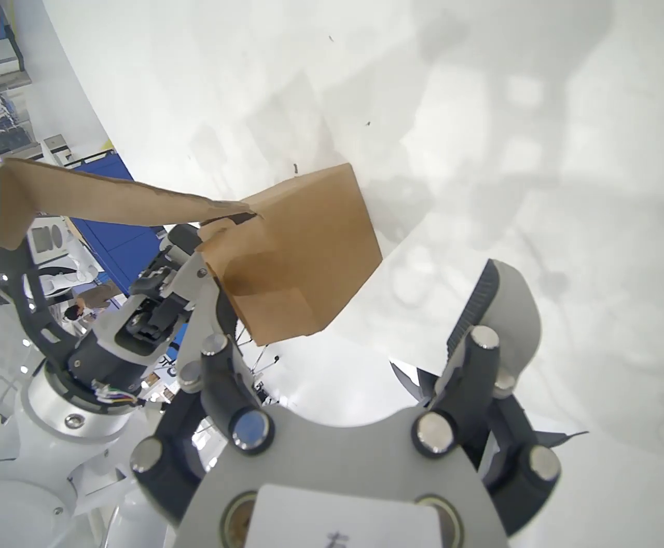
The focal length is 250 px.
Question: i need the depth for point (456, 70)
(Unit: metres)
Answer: 0.106 m

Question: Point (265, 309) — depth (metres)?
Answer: 0.134 m

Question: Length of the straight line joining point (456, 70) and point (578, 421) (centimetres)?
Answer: 24.1 cm

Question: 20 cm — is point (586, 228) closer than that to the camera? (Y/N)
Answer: Y

